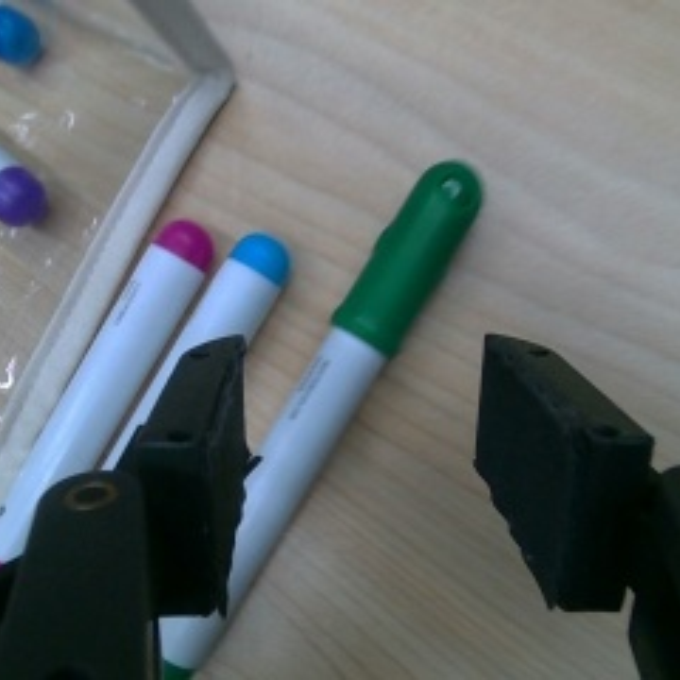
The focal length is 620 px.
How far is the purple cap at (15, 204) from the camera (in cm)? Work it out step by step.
Actual size ≈ 1.4 cm
Edge pixels: (15, 168), (15, 225)
Size in pixels = 225 - 168 = 57 px
Depth = focal length · actual size / size in pixels = 620 · 1.4 / 57 = 15.2 cm
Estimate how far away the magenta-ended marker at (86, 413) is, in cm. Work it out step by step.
Actual size ≈ 1.5 cm
Edge pixels: (60, 398), (114, 430)
Size in pixels = √((114 - 60)² + (430 - 398)²) = 63 px
Depth = focal length · actual size / size in pixels = 620 · 1.5 / 63 = 14.8 cm
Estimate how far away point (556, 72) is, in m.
0.152
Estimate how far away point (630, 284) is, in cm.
14.2
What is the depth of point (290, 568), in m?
0.145
